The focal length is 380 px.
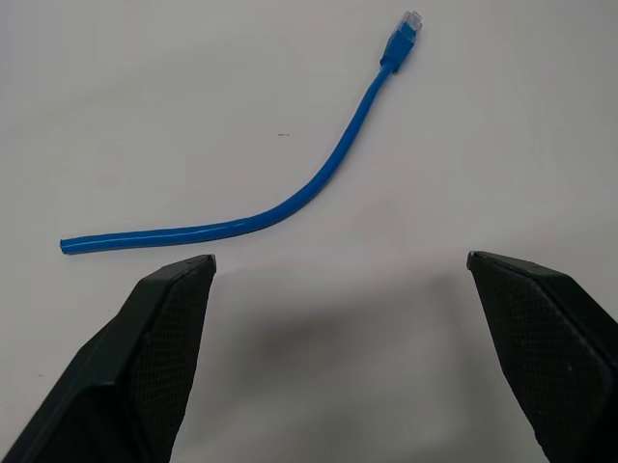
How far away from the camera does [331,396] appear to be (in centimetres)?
10.5

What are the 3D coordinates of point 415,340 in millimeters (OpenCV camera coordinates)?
(33, 32, 111)

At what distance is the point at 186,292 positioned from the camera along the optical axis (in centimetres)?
8.0

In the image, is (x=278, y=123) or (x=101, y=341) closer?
(x=101, y=341)

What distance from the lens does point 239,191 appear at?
13.3 centimetres

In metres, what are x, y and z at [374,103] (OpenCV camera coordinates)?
(0.028, -0.052, 0.154)

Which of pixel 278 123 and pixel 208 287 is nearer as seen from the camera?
pixel 208 287

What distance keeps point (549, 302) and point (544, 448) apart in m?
0.03

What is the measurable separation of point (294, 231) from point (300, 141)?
3.8 centimetres

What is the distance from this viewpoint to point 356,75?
6.30 inches

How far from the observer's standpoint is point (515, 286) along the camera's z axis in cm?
8.0

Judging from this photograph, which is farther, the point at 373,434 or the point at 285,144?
the point at 285,144

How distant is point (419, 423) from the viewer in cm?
10.3

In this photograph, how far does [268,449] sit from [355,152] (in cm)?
10.1

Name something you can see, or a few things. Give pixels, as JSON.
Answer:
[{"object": "clear-tipped plug", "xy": [403, 33]}]

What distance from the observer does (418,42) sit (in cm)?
17.0

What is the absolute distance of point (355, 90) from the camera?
15.7cm

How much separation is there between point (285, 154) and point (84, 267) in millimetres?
77
